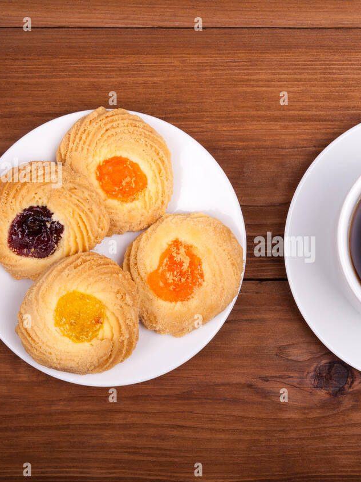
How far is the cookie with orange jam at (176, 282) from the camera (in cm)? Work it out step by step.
Endpoints: (179, 213), (179, 337)
True size: about 6.6 cm
Apparent size = 337 - 213 = 124 px
Focal length: about 1120 px
Depth = focal length * true size / apparent size = 1120 * 6.6 / 124 = 59.6 cm
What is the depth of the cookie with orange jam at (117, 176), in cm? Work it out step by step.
Endpoints: (83, 116), (157, 219)
True size: about 6.8 cm
Apparent size = sqrt((157 - 83)^2 + (219 - 116)^2) = 127 px
Depth = focal length * true size / apparent size = 1120 * 6.8 / 127 = 60.0 cm
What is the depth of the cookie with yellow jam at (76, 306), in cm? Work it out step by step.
Endpoints: (17, 313), (138, 313)
True size: about 6.4 cm
Apparent size = 138 - 17 = 121 px
Depth = focal length * true size / apparent size = 1120 * 6.4 / 121 = 59.2 cm
